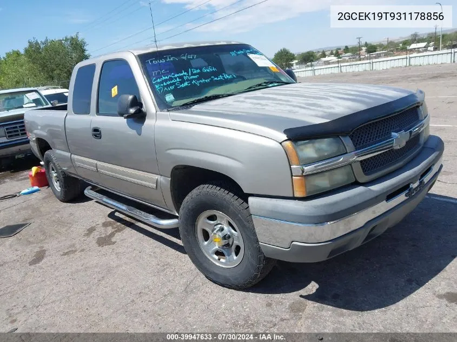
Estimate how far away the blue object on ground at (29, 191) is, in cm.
710.2
